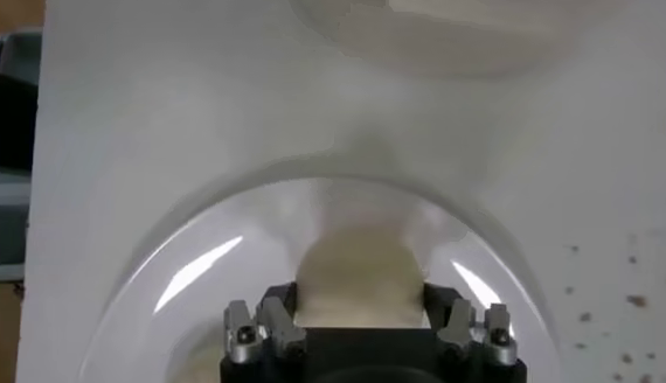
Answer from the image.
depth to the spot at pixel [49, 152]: 0.296m
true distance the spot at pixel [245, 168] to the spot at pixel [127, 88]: 0.114m
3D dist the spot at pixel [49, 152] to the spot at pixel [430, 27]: 0.313m
